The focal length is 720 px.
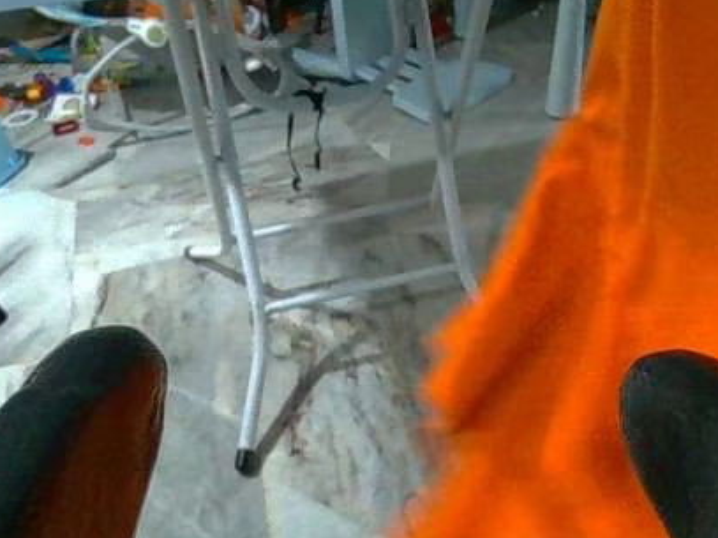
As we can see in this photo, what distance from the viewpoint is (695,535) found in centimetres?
8.2

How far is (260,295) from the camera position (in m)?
1.08

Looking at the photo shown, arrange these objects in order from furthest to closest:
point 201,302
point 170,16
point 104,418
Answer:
point 201,302 → point 170,16 → point 104,418

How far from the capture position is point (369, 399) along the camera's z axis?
110.3 centimetres

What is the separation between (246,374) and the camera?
1.17m

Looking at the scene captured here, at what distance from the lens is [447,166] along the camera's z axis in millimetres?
1104

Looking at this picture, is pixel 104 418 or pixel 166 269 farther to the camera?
pixel 166 269

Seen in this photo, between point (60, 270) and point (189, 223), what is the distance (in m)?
0.28

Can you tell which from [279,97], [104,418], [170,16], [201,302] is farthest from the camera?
[201,302]

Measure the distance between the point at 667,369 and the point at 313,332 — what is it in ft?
3.82

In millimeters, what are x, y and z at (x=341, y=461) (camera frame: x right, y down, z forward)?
(-26, 278, 1012)

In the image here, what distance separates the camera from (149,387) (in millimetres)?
88

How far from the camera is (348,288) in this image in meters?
1.14

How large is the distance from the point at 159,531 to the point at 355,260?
2.107 ft

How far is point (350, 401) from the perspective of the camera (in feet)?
3.62

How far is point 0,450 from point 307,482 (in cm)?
96.7

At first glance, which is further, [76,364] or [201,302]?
[201,302]

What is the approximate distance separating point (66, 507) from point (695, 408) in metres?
0.07

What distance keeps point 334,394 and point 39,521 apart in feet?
3.53

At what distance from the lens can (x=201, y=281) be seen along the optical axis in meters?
1.40

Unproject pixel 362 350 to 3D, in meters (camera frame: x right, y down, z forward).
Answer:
(0.005, 0.138, 1.198)

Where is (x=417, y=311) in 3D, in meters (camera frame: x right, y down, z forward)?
(0.102, 0.076, 1.263)
